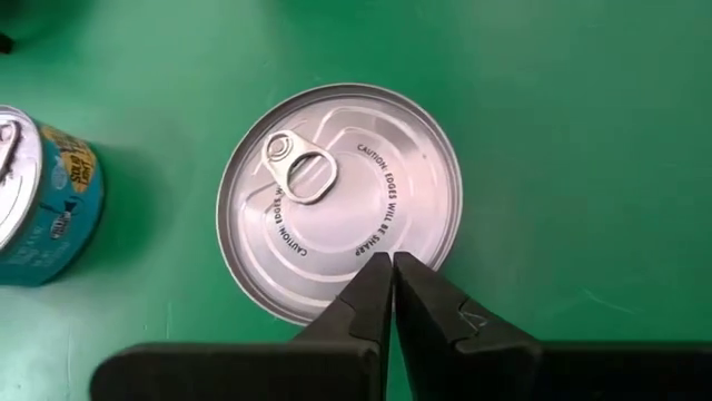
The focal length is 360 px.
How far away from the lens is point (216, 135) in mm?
178

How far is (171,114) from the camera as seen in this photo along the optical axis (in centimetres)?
18.8

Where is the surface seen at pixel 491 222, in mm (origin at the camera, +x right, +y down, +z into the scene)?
(51, 7, 139)

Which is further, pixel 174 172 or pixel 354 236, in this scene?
pixel 174 172

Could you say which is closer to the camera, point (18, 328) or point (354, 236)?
point (354, 236)

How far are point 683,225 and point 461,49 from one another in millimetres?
109

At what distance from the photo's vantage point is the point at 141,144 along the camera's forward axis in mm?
187

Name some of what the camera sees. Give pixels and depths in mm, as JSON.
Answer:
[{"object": "red-sided tin", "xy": [339, 198], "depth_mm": 118}, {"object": "green mat", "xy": [579, 134], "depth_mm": 140}]

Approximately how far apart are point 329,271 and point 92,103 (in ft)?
0.610

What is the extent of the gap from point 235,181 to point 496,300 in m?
0.104

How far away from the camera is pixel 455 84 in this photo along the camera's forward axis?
0.517 ft

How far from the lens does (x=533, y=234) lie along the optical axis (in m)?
0.134

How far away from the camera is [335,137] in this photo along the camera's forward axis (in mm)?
124

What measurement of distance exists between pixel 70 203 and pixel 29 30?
6.12 inches

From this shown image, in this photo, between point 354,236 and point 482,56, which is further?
point 482,56

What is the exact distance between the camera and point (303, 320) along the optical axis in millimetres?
112

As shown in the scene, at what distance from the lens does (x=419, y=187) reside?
11.6cm

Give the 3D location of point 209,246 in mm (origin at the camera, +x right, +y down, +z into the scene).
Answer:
(-68, 19, 162)
